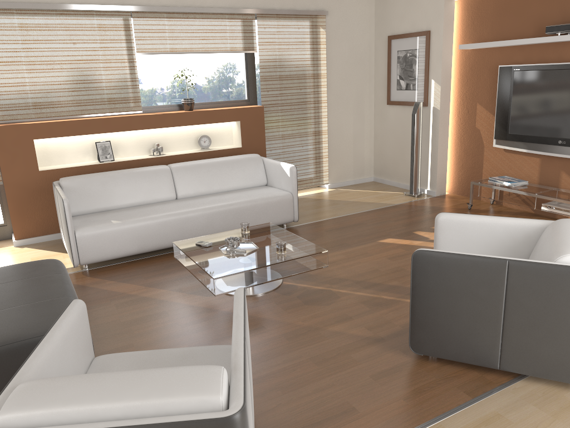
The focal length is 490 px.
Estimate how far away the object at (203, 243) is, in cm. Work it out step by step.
Opposite edges: (195, 243), (212, 245)
Real span ≈ 13.3 cm
Apparent span = √((212 − 195)² + (245 − 243)²) = 17 px
Distance from the camera = focal length × real span ÷ apparent span = 490 × 13.3 ÷ 17 = 383.4 cm
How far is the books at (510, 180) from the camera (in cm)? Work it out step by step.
Opposite edges: (488, 177), (528, 184)
Real span ≈ 42.7 cm
Apparent span = √((528 − 488)² + (184 − 177)²) = 41 px
Distance from the camera = focal length × real span ÷ apparent span = 490 × 42.7 ÷ 41 = 510.3 cm
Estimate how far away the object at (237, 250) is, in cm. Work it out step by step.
Opposite edges: (225, 250), (246, 250)
Real span ≈ 15.2 cm
Apparent span = 246 − 225 = 21 px
Distance from the camera = focal length × real span ÷ apparent span = 490 × 15.2 ÷ 21 = 354.7 cm
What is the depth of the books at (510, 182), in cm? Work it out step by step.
Opposite edges: (488, 179), (528, 184)
Real span ≈ 42.7 cm
Apparent span = √((528 − 488)² + (184 − 179)²) = 40 px
Distance from the camera = focal length × real span ÷ apparent span = 490 × 42.7 ÷ 40 = 523.1 cm
